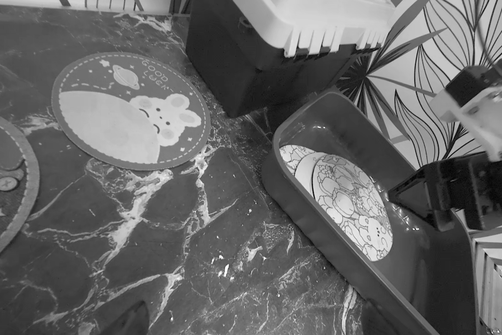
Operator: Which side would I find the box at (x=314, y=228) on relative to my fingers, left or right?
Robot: right
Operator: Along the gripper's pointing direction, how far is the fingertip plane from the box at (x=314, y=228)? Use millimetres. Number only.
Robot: 157
